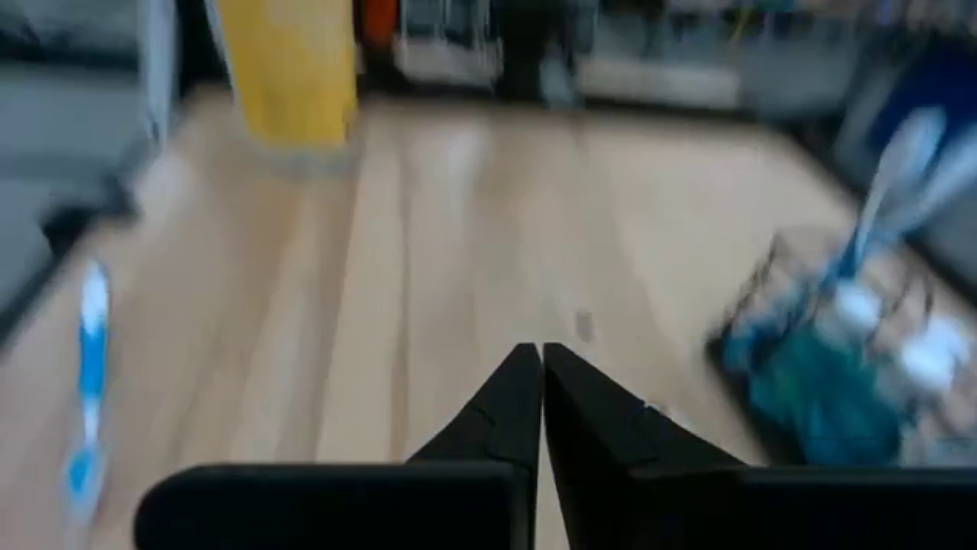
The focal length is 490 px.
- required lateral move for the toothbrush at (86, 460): left
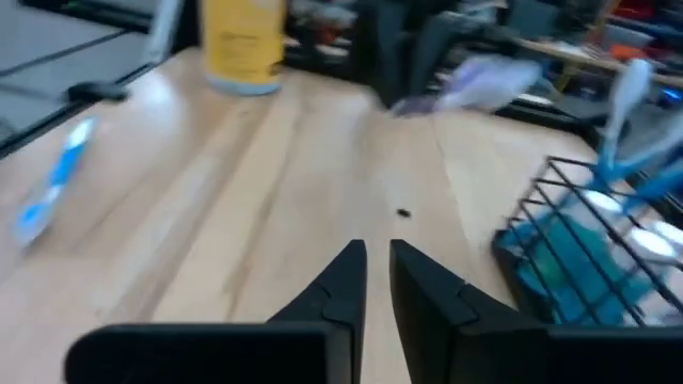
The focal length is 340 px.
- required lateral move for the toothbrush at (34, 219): left
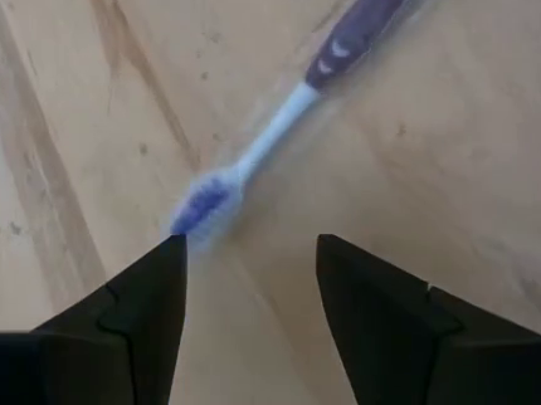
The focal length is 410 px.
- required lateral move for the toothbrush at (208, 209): left
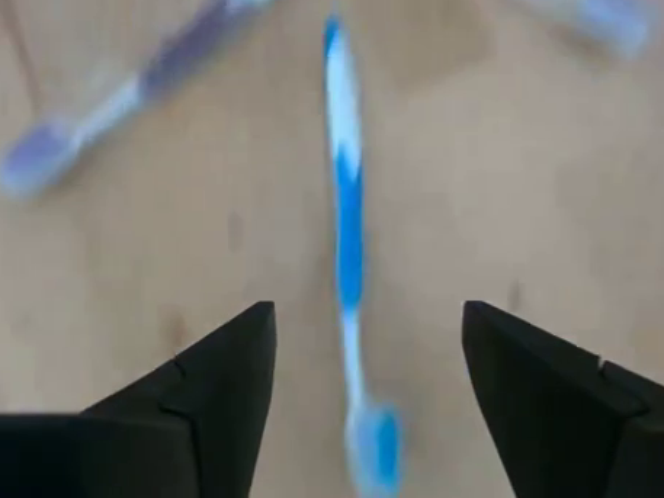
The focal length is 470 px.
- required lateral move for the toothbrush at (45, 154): left
